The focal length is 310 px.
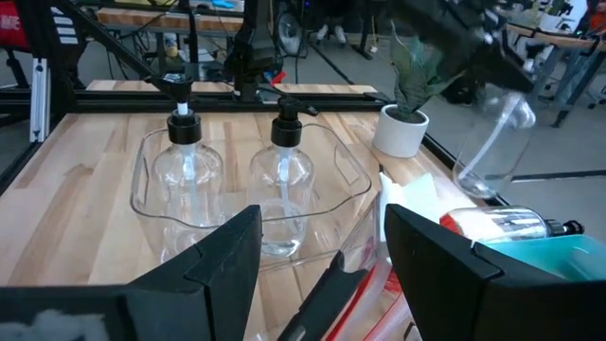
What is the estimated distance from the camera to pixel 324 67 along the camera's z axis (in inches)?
147.03

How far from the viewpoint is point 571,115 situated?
3.81 meters

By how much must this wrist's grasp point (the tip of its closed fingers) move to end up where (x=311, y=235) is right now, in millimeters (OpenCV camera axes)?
(2, 70, 313)

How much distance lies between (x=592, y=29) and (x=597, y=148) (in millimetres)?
1136

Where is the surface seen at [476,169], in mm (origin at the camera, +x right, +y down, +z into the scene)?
(237, -2, 414)

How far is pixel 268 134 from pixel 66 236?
1.229 feet

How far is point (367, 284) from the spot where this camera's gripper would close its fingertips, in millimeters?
184

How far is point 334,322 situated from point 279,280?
119mm

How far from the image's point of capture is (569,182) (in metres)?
2.46

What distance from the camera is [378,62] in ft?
13.99

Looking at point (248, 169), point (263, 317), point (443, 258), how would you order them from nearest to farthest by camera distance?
point (443, 258)
point (263, 317)
point (248, 169)

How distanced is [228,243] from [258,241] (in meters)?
0.02

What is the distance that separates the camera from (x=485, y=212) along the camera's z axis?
0.40m

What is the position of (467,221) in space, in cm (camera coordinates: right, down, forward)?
(20.7, 6.3, 38.3)

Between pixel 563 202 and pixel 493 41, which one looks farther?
pixel 563 202

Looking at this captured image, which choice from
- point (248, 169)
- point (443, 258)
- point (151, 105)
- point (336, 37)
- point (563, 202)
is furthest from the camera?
point (336, 37)

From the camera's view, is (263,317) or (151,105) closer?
(263,317)

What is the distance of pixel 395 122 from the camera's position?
0.60 m

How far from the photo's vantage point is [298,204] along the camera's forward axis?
0.33 metres

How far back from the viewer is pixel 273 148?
0.31 m

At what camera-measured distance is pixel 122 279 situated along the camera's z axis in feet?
1.10

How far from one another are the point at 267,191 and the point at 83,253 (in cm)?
23.5

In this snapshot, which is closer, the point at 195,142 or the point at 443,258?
the point at 443,258

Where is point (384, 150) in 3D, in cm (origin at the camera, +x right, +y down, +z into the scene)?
(17.1, -4.2, 63.3)

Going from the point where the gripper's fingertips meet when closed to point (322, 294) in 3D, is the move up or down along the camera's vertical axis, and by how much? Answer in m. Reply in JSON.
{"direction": "down", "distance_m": 0.080}

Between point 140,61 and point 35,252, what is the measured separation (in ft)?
1.35

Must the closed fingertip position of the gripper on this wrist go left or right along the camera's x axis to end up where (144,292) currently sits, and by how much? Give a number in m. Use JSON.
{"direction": "left", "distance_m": 0.031}
